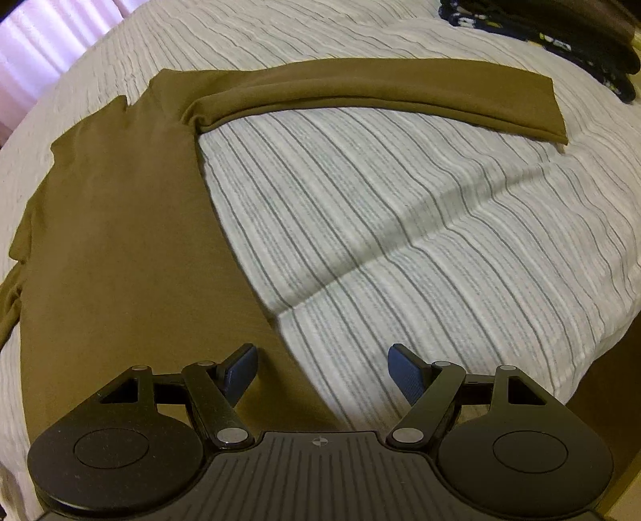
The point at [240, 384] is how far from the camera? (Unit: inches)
about 4.2 inches
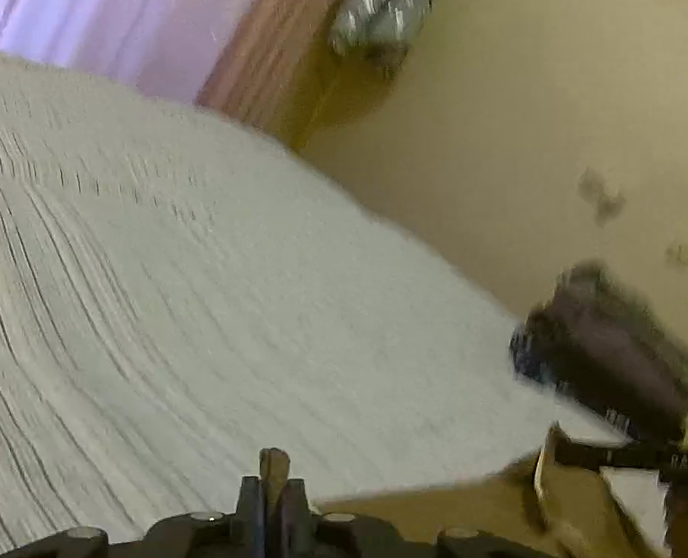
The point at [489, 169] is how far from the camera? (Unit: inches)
about 85.1 inches
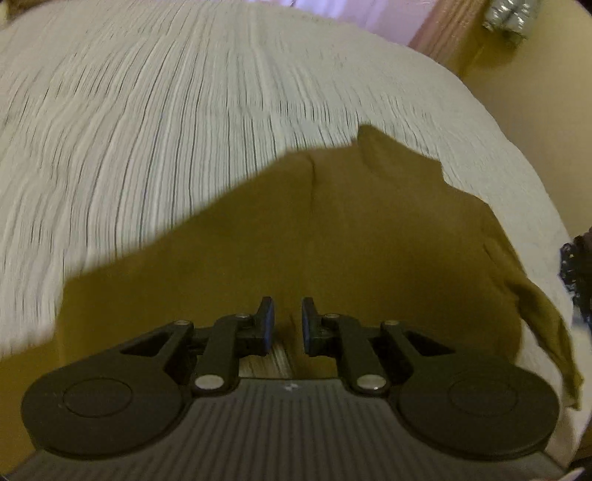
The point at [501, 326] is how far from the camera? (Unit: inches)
about 8.9 inches
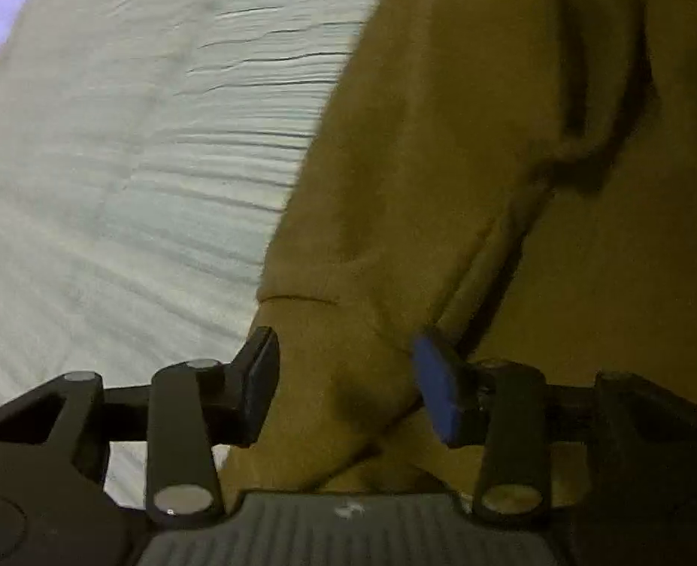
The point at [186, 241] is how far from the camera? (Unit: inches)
about 10.5 inches
